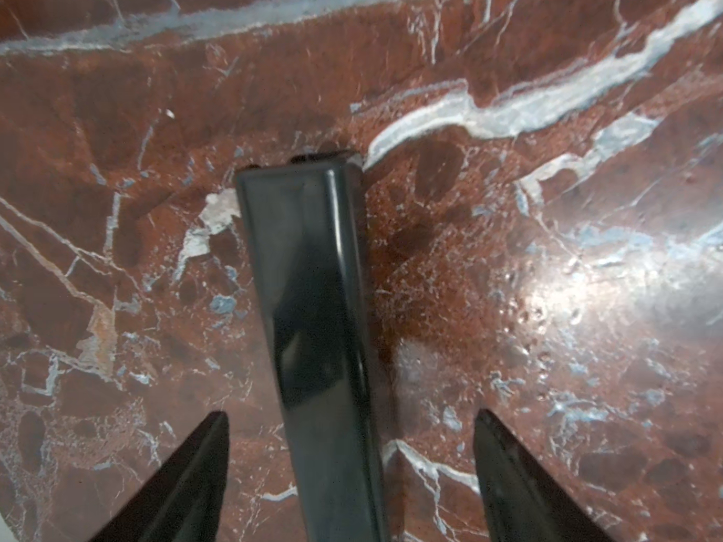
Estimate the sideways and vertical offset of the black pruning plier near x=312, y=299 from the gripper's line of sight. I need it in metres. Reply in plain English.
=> Needs 0.009 m to the left and 0.038 m up to point at the black pruning plier near x=312, y=299.
